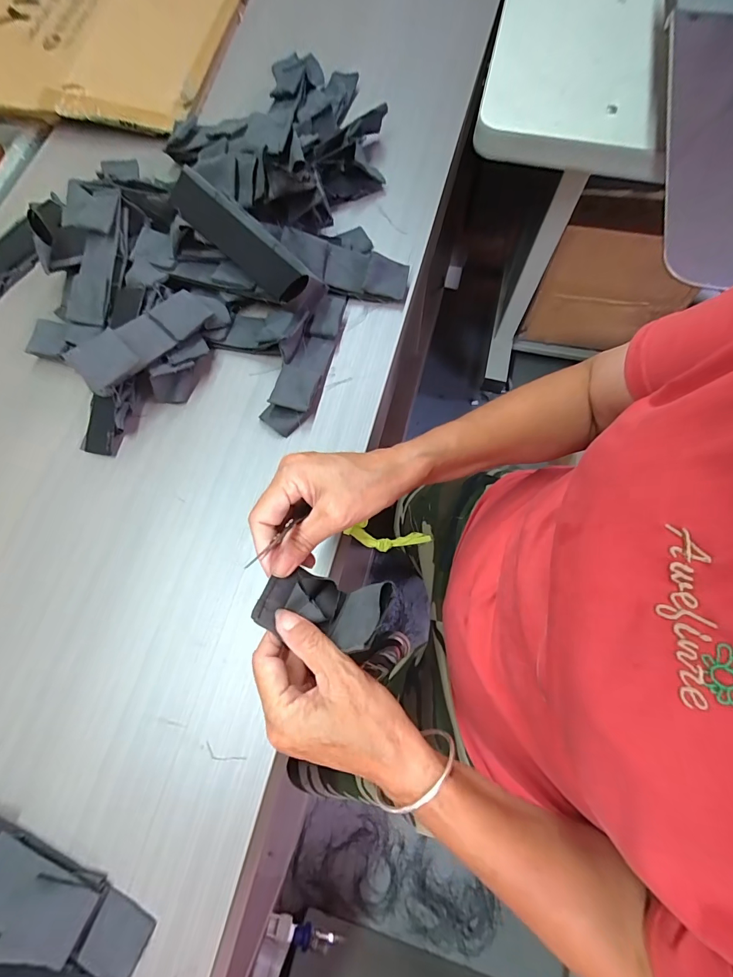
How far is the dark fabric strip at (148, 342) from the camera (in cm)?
41.7
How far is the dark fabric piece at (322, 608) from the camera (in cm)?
25.8
